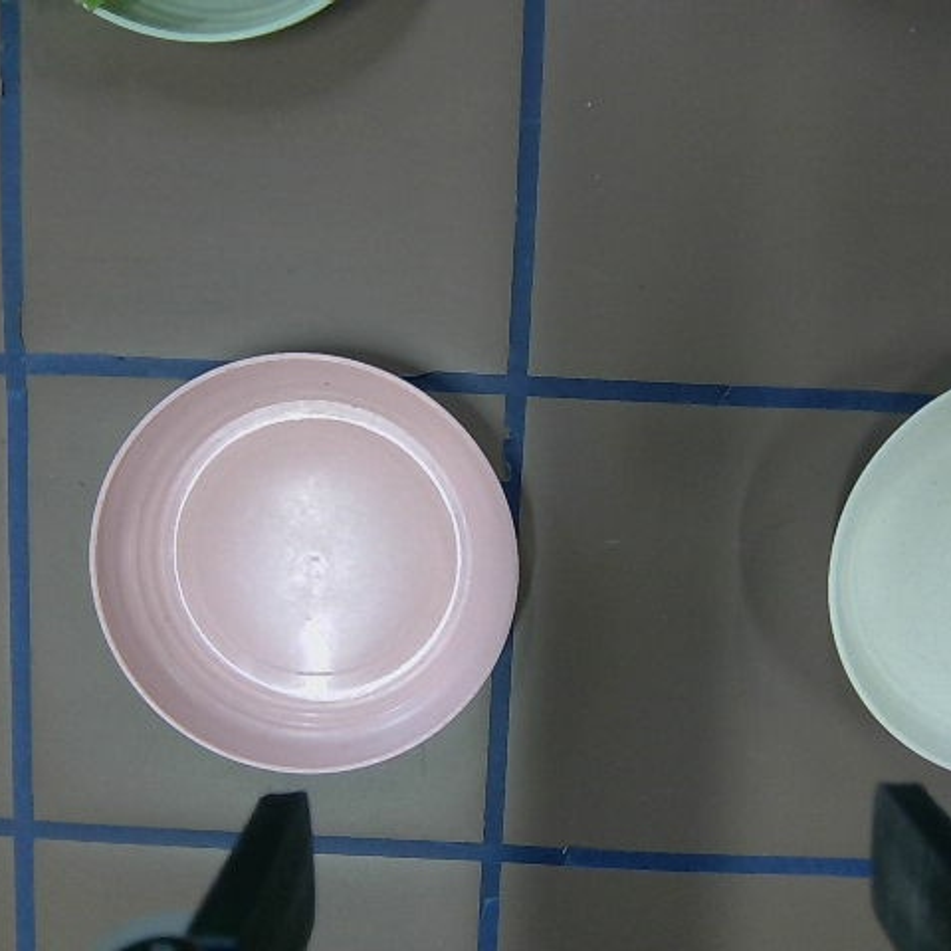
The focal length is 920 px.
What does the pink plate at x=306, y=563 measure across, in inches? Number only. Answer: 8.1
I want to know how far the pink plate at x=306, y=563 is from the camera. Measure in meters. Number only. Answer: 0.460
